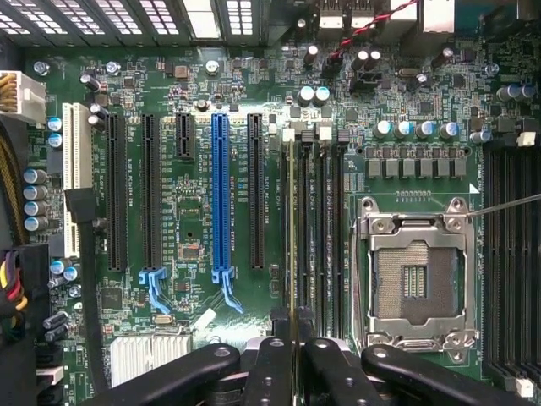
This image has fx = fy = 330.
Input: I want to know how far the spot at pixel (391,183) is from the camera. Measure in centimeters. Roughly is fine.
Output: 20 centimeters
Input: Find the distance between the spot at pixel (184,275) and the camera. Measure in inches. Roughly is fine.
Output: 8 inches
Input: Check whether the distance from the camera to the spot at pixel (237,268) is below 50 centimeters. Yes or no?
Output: yes
